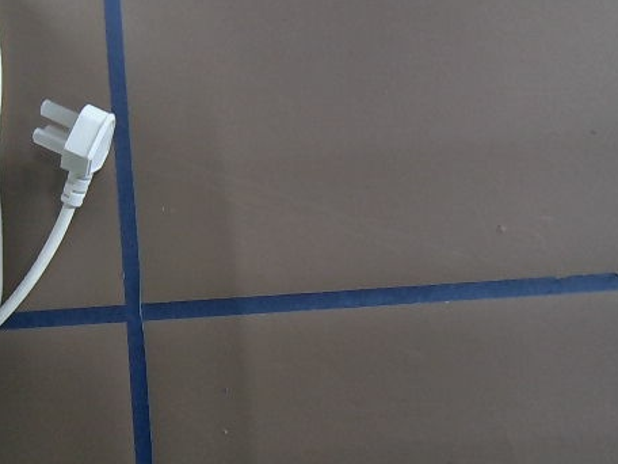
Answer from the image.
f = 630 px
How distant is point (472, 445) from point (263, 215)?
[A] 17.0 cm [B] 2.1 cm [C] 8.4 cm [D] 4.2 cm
[A]
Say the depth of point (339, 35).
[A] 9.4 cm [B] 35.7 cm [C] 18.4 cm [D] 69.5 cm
[B]
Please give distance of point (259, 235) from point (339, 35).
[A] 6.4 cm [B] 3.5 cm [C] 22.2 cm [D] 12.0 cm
[D]
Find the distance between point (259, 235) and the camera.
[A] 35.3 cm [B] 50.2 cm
[A]
